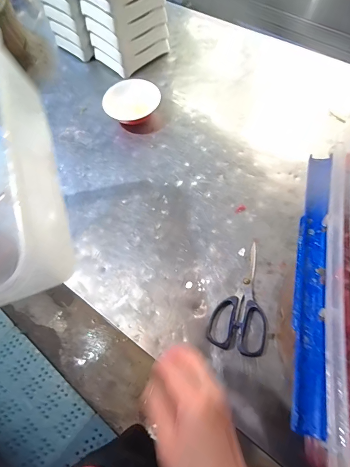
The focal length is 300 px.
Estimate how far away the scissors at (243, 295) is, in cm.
48.7
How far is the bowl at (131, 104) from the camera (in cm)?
67.8
